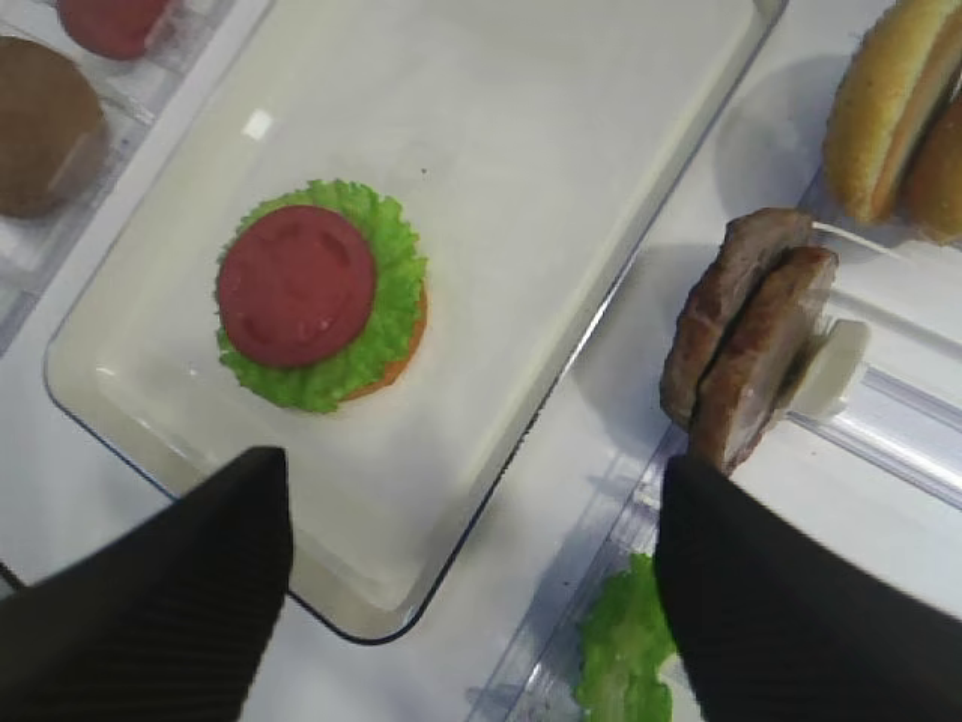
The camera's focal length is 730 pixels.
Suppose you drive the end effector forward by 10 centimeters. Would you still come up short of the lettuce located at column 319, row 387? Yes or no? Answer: yes
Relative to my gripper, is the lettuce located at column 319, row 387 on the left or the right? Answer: Left, I think.
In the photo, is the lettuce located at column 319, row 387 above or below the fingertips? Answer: The lettuce located at column 319, row 387 appears above the fingertips in the photo.
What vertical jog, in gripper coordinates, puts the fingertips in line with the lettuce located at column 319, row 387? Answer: Move 8.3 centimeters down.
